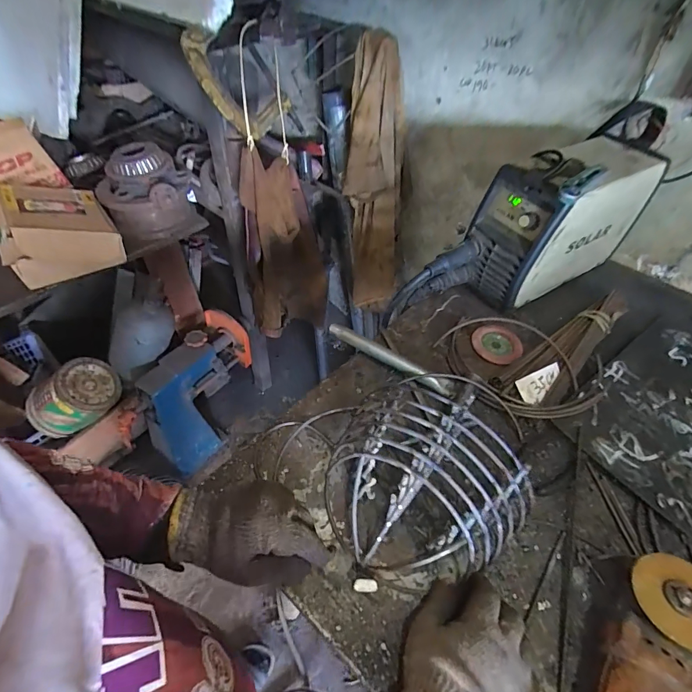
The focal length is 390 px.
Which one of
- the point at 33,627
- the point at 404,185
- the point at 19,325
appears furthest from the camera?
the point at 19,325

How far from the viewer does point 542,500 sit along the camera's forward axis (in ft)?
1.66

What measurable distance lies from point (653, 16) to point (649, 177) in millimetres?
262

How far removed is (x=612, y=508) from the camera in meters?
0.50

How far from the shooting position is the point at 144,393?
1.13 meters

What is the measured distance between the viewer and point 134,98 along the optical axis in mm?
1421

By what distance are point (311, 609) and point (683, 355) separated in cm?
70.9

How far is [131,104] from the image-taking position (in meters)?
1.47

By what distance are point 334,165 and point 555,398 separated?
917mm

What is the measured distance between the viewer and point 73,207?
3.049 feet

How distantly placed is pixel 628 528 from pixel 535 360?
249mm

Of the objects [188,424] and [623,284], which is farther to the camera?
[188,424]

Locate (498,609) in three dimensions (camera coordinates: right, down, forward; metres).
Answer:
(0.145, 0.249, 0.373)

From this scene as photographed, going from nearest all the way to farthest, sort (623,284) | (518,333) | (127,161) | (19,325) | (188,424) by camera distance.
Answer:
(518,333), (623,284), (127,161), (188,424), (19,325)

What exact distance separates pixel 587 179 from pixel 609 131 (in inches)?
10.96

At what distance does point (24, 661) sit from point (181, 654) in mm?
134

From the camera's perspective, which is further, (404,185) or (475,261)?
(404,185)

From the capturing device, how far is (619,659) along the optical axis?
1.157 ft

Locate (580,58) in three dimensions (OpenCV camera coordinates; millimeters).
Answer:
(442, -543, 744)

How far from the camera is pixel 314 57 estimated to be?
0.92 m

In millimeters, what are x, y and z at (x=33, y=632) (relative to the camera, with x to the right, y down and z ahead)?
(-134, 123, 169)

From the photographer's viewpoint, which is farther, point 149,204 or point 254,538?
point 149,204

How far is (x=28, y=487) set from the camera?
0.702 feet
